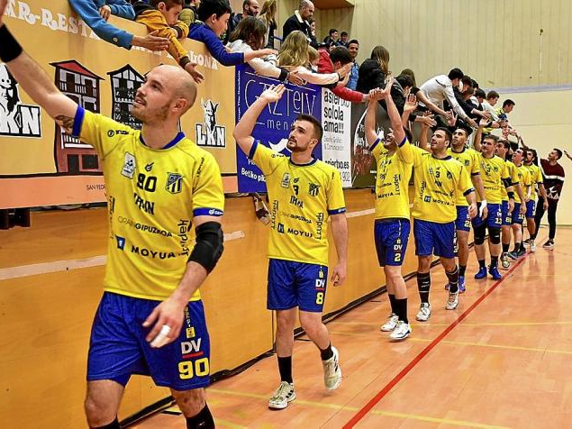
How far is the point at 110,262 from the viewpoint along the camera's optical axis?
2877mm

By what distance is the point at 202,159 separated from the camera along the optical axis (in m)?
2.85

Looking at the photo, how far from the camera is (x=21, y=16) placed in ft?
10.6

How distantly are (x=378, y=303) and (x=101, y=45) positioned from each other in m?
5.83

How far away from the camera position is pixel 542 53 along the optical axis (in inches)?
739

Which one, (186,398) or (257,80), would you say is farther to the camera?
(257,80)

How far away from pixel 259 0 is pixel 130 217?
13604 mm

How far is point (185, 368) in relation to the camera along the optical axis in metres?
2.83

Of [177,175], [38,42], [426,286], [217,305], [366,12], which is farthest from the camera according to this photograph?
[366,12]

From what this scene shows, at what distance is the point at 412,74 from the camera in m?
9.28

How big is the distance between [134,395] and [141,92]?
238 cm

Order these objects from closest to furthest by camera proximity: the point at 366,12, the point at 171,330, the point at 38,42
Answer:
the point at 171,330, the point at 38,42, the point at 366,12

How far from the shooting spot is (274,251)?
4.64m

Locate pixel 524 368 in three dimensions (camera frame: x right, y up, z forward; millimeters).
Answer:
(2148, -1383, 5504)

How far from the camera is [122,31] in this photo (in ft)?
12.3

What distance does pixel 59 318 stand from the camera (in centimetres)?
364

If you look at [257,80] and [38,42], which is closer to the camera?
[38,42]

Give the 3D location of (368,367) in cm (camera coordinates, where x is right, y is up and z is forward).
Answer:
(76, -140, 557)

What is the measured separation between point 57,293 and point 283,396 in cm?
188

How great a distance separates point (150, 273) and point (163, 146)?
1.98 ft

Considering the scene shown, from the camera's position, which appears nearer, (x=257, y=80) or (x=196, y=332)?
(x=196, y=332)

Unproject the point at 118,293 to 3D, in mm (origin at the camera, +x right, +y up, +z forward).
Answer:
(-777, -365, 2808)

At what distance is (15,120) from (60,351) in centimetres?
139
